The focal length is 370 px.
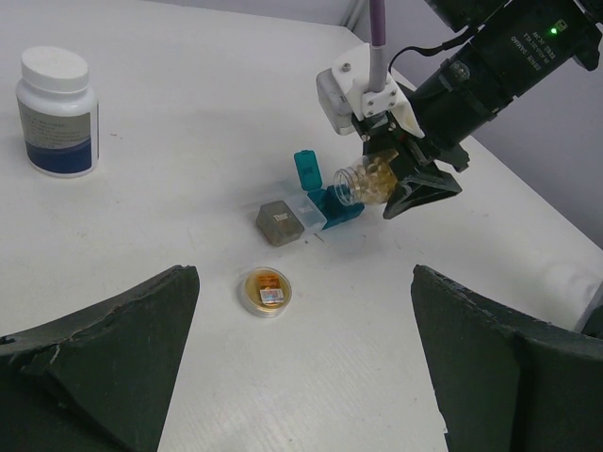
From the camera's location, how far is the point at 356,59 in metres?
0.237

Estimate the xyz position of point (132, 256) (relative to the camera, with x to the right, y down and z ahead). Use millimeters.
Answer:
(-127, 20, 275)

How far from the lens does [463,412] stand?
10.0 cm

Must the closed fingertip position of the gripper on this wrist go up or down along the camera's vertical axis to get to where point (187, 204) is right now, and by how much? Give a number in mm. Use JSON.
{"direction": "up", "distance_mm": 40}

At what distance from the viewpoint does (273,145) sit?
43.5 cm

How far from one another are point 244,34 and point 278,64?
0.088 metres

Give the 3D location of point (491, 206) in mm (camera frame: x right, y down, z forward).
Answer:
(280, -34, 544)

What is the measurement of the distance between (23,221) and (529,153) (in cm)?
75.4

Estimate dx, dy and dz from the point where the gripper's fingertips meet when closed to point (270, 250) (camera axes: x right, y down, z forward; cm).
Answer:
(-2.8, 0.0, 18.1)

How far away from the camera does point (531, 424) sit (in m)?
0.070

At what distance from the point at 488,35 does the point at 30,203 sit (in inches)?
13.73

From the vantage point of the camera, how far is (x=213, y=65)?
503mm

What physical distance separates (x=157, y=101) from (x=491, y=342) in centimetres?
41.6

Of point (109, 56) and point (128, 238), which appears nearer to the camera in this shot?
point (128, 238)

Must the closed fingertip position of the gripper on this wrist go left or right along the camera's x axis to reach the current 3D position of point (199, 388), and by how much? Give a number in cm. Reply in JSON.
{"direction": "left", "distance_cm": 6.5}

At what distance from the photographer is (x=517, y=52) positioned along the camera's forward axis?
24.5 centimetres

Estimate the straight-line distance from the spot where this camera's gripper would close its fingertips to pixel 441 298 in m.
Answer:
0.055

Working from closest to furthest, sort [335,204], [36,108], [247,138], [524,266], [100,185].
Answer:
1. [36,108]
2. [100,185]
3. [335,204]
4. [247,138]
5. [524,266]

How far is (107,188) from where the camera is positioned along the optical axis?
1.003ft

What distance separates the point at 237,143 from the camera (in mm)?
412

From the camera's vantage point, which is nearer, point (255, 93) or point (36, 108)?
point (36, 108)

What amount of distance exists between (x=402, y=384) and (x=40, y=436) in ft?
0.893

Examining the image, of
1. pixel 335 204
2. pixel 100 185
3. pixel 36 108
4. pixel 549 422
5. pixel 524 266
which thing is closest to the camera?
pixel 549 422

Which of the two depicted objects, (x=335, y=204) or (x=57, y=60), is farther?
(x=335, y=204)

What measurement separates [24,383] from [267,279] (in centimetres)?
23.1

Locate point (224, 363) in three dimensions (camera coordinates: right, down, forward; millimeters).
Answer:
(-52, 91, 250)

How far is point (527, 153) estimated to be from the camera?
67.5 cm
